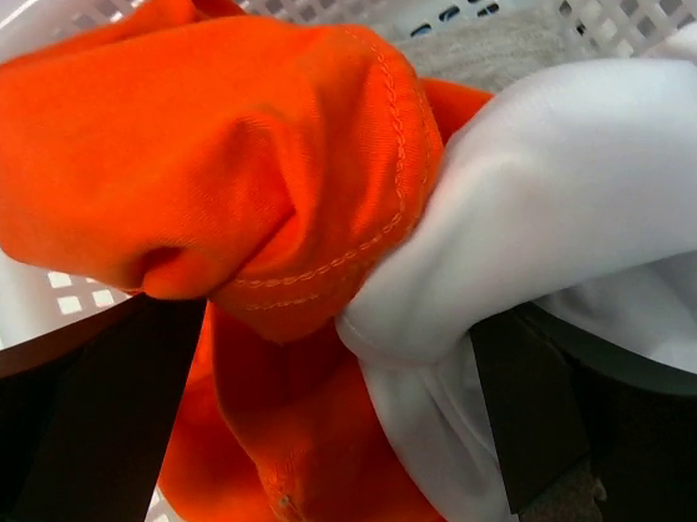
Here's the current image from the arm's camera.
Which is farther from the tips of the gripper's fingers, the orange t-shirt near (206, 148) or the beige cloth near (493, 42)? the beige cloth
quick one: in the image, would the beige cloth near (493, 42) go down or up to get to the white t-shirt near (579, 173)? down
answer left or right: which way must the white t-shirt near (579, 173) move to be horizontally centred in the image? left
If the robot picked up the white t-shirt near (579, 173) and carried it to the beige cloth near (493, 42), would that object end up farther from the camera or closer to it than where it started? farther
